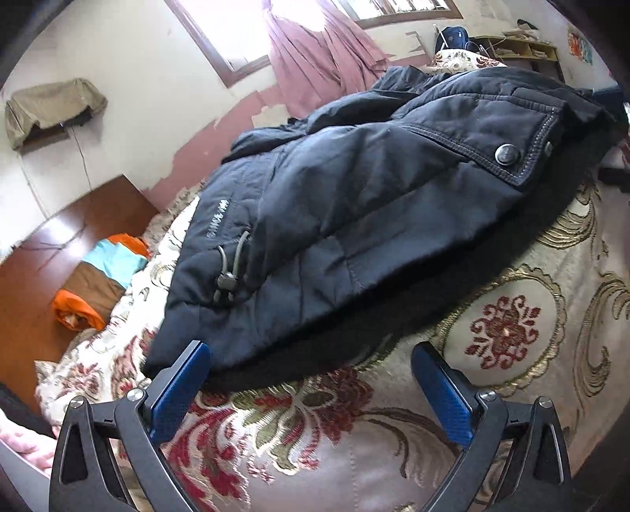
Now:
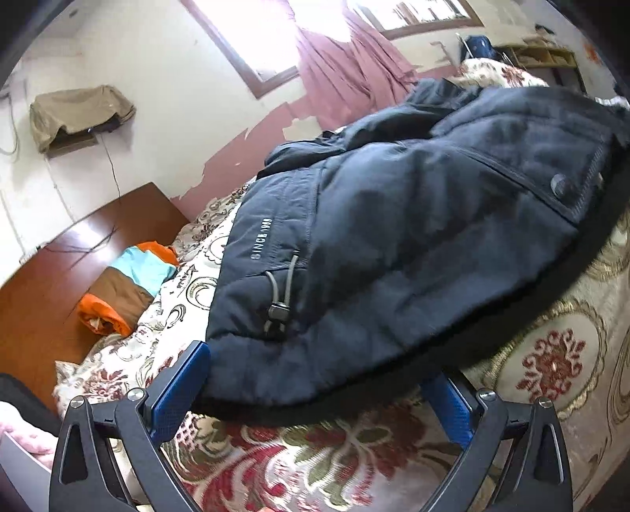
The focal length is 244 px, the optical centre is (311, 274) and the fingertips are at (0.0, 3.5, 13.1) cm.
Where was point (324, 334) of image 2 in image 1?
[264, 298]
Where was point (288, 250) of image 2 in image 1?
[241, 227]
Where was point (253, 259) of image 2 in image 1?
[208, 237]
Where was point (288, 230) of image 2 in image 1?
[242, 210]
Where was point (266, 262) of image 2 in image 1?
[220, 239]
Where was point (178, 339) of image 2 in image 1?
[142, 318]
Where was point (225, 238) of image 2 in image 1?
[187, 223]
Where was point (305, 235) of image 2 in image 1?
[256, 213]
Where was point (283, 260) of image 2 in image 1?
[235, 236]
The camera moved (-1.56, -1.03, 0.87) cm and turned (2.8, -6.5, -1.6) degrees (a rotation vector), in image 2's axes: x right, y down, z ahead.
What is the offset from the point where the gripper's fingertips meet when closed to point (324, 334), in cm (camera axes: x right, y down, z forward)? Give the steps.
Match in image 1: (264, 298)
Lens distortion: small
Without the rotation = (264, 298) rotated by (-2.8, 6.5, 1.6) degrees = (291, 309)
Shift in x = 291 - 324 = -33 px
Pixels from centre = 291 - 311 = -20 px
Depth = (focal length · move right - pixels from centre · move ahead) / shift = (244 · (-1.56) - (-20) · 0.87) / (-33) = (-380.64 - (-17.4)) / (-33) = -363.24 / (-33) = 11.0 cm
Right of the camera = (x - centre x) · depth / focal length = (324 - 311) · 11.0 / 244 = 0.6 cm
Down from the camera = (y - centre y) · depth / focal length = (334 - 274) · 11.0 / 244 = 2.7 cm
Offset = (right, down, depth) - fingertips = (0.6, 2.7, 11.0) - (0.0, 3.5, 13.1) = (0.6, -0.8, -2.1) cm
Would closing now pinch that exact spot? maybe
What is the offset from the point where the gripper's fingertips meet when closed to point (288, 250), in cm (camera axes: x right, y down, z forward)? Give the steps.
Match in image 1: (241, 227)
Lens distortion: too large to triangulate
Estimated depth ≈ 17.1 cm
Right of the camera = (x - centre x) · depth / focal length = (288 - 311) · 17.1 / 244 = -1.6 cm
Down from the camera = (y - centre y) · depth / focal length = (250 - 274) · 17.1 / 244 = -1.7 cm
Offset = (right, down, depth) - fingertips = (-1.6, -1.7, 17.1) - (0.0, 3.5, 13.1) = (-1.6, -5.2, 4.0) cm
Would closing now pinch that exact spot? no
